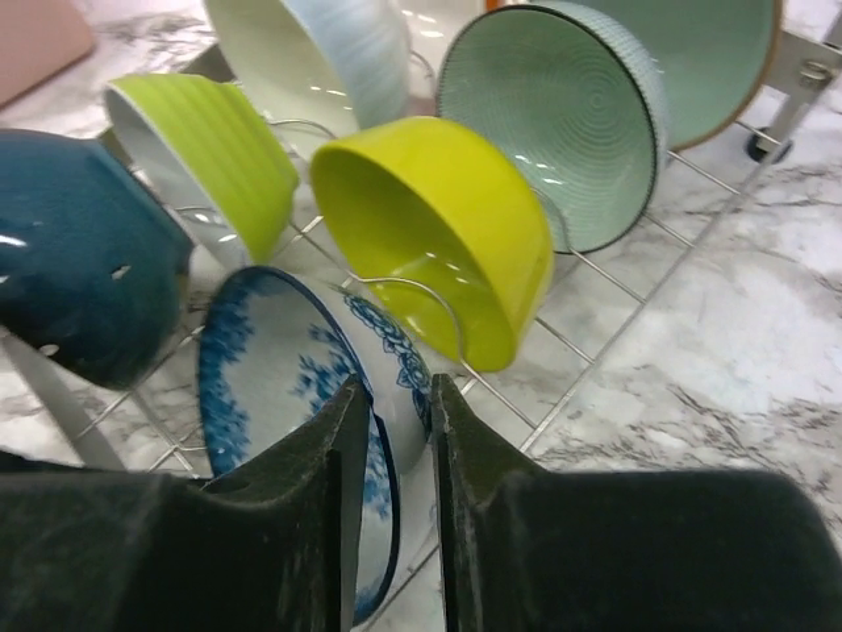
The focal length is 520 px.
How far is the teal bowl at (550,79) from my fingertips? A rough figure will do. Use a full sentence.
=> From the fingertips, the distance to the teal bowl at (550,79) comes to 6 inches.
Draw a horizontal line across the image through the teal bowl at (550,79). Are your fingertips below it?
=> Yes.
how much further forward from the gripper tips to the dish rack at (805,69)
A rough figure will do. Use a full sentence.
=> The gripper's remaining advance to be level with the dish rack at (805,69) is 7 inches.
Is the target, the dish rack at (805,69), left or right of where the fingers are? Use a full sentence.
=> To center on the dish rack at (805,69), the arm must translate right.
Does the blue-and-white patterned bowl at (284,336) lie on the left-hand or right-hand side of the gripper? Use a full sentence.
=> To center on the blue-and-white patterned bowl at (284,336), the arm must translate left.
